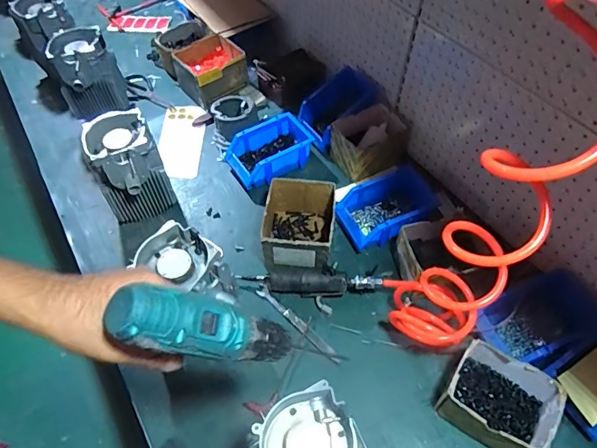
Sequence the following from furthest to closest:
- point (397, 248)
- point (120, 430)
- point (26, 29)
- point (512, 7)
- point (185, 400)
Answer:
point (120, 430) → point (26, 29) → point (397, 248) → point (185, 400) → point (512, 7)

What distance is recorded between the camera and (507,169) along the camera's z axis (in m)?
0.414

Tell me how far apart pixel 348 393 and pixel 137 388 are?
36.0 centimetres

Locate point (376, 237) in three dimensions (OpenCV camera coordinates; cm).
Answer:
(15.3, 2.7, 86.2)

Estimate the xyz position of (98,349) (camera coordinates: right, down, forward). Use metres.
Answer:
(-0.163, 0.102, 0.358)

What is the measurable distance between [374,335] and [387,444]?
17.8 cm

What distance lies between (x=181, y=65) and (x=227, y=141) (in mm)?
245

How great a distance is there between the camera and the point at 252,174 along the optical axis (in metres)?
0.959

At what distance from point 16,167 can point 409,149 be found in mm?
1931

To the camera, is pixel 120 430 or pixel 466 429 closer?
pixel 466 429

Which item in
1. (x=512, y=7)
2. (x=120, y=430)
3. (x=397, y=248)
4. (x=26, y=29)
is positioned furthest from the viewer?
(x=120, y=430)

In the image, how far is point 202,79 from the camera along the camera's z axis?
1094 millimetres

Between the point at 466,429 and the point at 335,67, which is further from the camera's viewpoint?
the point at 335,67

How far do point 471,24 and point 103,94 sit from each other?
81.9 cm

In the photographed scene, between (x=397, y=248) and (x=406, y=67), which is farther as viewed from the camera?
(x=406, y=67)

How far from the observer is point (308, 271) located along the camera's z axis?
0.824 meters

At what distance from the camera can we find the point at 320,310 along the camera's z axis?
81.9cm

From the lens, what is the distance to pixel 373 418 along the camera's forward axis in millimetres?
716

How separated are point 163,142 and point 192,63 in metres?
0.233

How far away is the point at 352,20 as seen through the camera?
1028mm

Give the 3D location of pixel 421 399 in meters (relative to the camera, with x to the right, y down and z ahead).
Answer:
(0.203, 0.290, 0.724)

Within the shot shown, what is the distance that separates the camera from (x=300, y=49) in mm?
1210

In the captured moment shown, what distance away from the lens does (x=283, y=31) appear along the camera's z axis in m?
1.246
